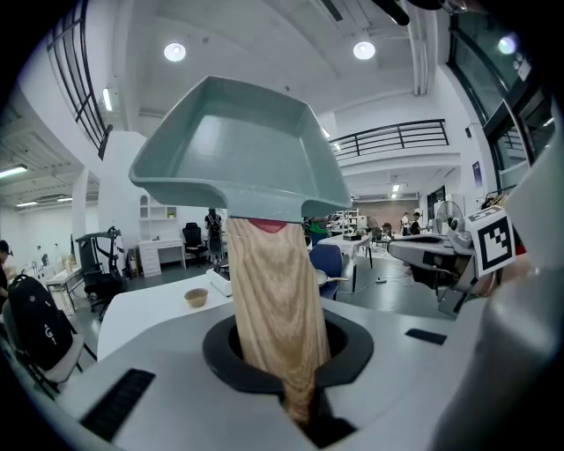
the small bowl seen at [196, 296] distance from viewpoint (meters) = 0.53
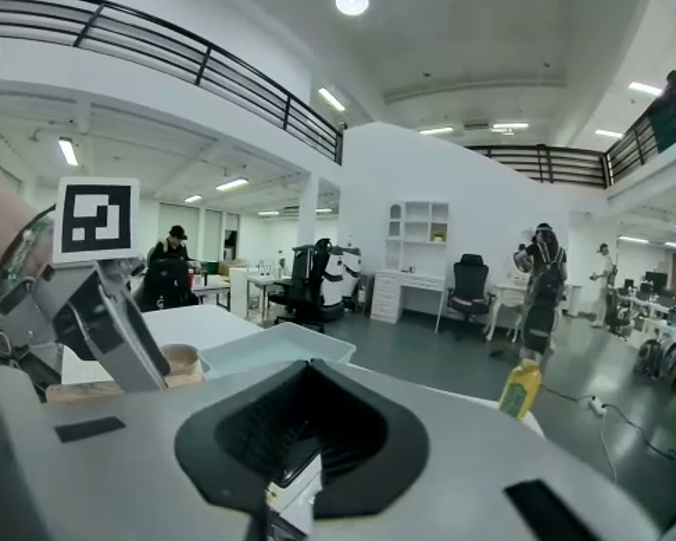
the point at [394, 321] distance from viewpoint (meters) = 3.10
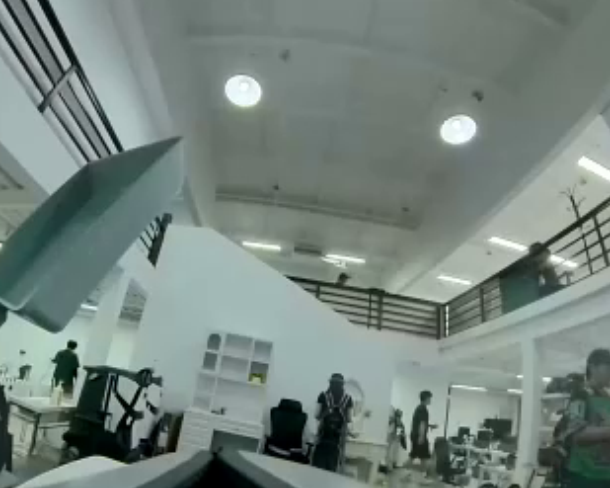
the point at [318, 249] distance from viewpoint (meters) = 9.05
